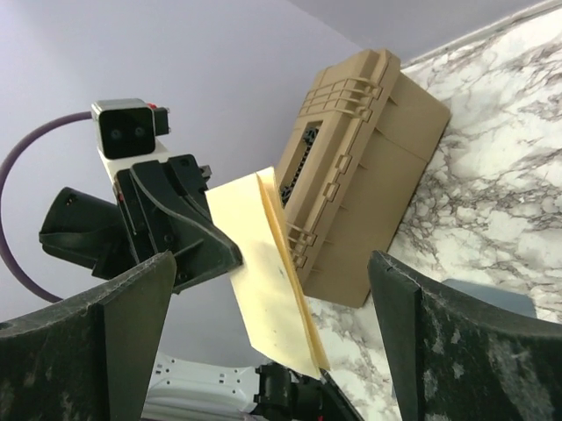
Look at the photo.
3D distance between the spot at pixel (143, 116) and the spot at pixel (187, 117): 55.3 centimeters
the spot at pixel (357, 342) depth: 63.8 centimeters
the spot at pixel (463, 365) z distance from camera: 7.1 centimeters
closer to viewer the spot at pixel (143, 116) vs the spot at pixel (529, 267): the spot at pixel (143, 116)
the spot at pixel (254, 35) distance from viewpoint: 81.8 centimeters
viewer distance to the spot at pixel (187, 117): 79.9 centimeters
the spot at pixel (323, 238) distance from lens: 56.8 centimeters
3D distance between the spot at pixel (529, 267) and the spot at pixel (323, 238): 28.1 centimeters
